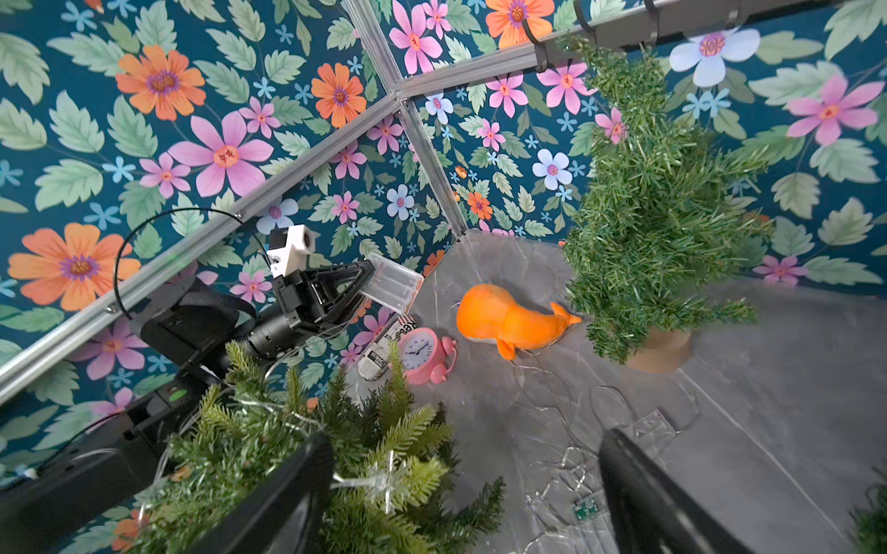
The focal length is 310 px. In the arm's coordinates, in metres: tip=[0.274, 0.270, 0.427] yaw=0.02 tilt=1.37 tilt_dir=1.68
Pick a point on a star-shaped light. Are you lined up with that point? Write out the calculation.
Star-shaped light: at (384, 478)
Spot straight below the gripper: below the picture
Offset right in the picture ≈ -0.093 m
Offset up in the picture ≈ 0.035 m
Picture right, in the arm's axes = (cos(yaw), sin(yaw)) = (cos(0.02), sin(0.02)) = (1.000, 0.020)
Picture up, in the arm's axes = (-sin(yaw), cos(yaw)) = (-0.020, 1.000)
Move = offset right * picture right + offset up * picture up = -0.093 * (1.000, 0.020) + 0.035 * (-0.020, 1.000) = (-0.094, 0.033) m
Goal = tip + move = (0.274, 0.270) + (-0.094, 0.033) = (0.180, 0.303) m
Length of the move = sqrt((-0.094)^2 + 0.033^2) = 0.100 m
Lined up (within 0.02 m)? 0.100 >= 0.02, so no
